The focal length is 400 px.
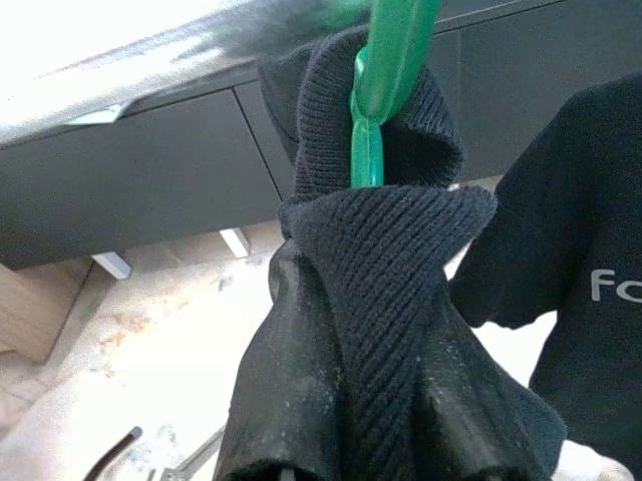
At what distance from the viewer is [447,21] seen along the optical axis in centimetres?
56.0

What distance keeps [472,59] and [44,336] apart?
1.17 metres

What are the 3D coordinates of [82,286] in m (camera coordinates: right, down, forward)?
(-0.701, 0.127, 1.175)

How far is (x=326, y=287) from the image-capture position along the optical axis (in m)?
0.06

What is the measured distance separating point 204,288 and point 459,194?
106.0 cm

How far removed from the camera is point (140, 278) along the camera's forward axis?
1154 millimetres

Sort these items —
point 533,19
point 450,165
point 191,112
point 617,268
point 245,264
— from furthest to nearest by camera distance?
point 245,264
point 191,112
point 533,19
point 617,268
point 450,165

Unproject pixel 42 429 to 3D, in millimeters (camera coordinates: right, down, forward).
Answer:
(-640, 430, 918)

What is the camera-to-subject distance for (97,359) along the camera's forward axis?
1.01m

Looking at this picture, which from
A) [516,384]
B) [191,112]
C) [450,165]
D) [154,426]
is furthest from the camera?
[154,426]

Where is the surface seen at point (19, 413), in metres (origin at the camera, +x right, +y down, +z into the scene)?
(-0.727, 0.412, 0.964)

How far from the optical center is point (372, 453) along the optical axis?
55mm

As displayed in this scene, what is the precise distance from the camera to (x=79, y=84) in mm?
105

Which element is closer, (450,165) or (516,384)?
(516,384)

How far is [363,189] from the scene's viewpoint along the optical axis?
61mm

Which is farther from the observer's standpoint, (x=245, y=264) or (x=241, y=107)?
(x=245, y=264)

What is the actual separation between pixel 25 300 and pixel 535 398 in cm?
123.4

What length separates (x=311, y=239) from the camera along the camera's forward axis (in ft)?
0.22

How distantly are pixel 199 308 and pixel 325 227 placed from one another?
3.360 ft

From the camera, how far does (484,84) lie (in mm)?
636

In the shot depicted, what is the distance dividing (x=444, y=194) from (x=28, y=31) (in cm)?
11.1

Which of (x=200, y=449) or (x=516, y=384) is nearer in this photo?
(x=516, y=384)

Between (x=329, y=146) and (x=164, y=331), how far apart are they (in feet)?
3.39
